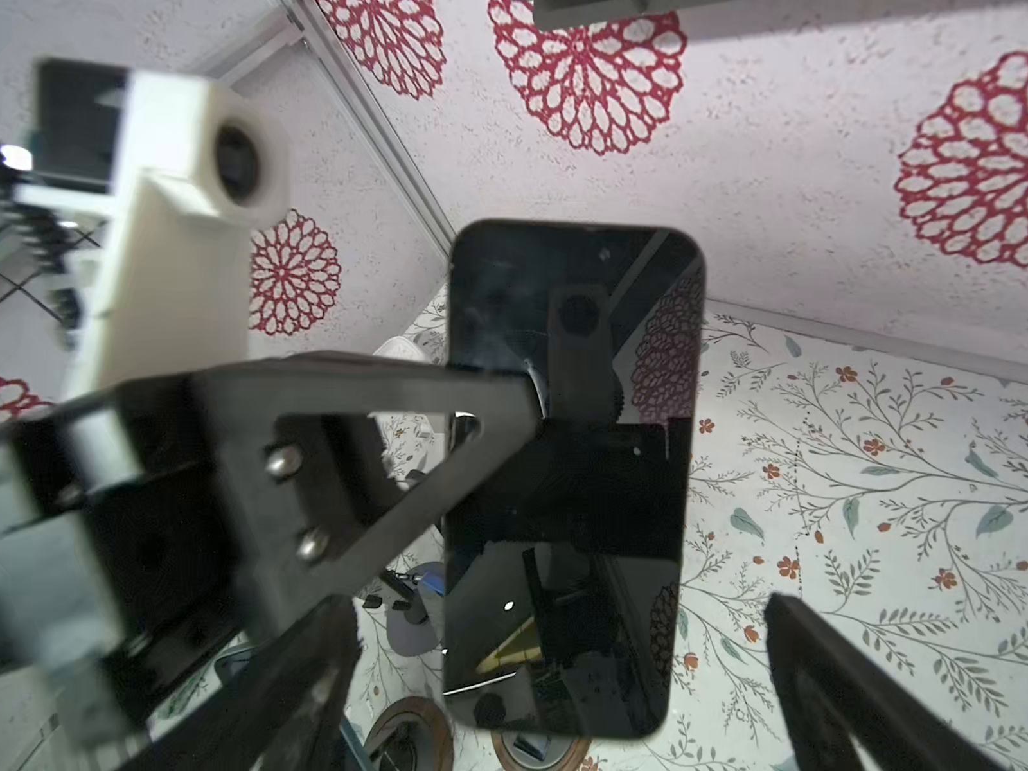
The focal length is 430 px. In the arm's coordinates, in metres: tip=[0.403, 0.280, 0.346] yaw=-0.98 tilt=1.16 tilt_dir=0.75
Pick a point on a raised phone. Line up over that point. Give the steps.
Raised phone: at (570, 482)
Spot straight below the gripper: (620, 658)
Gap right in the picture ≈ -0.003 m
Gap up in the picture ≈ 0.038 m
Picture right, in the arm's axes = (cos(yaw), sin(yaw)) = (cos(-0.98), sin(-0.98)) = (0.557, -0.830)
Picture up, in the arm's axes = (-sin(yaw), cos(yaw)) = (0.830, 0.557)
Move = gap right · picture right + gap up · picture up = -0.003 · (0.557, -0.830) + 0.038 · (0.830, 0.557) = (0.030, 0.024) m
Goal = tip + move = (0.403, 0.280) + (0.030, 0.024) = (0.433, 0.304) m
Distance to move = √(0.030² + 0.024²) = 0.038 m
Lined up to begin with (within 0.02 m)? 0.038 ≥ 0.02, so no
